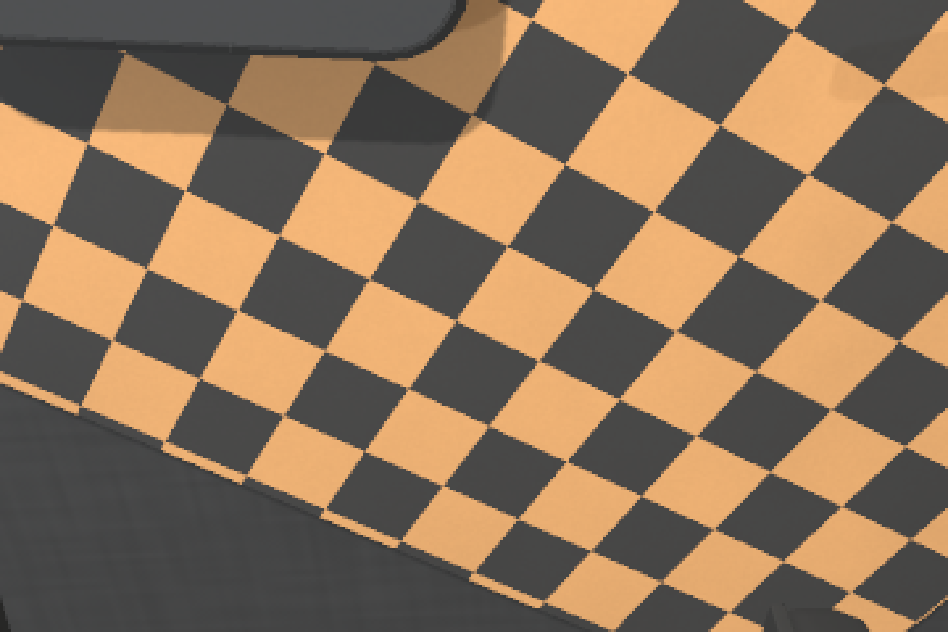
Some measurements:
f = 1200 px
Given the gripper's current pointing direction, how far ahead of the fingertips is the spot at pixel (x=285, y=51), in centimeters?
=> Approximately 7.1 centimeters.
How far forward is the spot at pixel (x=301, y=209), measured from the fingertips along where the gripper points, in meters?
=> Around 0.078 meters to go.
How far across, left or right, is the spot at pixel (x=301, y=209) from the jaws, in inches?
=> Roughly 0.5 inches left for the spot at pixel (x=301, y=209).
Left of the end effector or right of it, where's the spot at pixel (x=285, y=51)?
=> Easy: left.
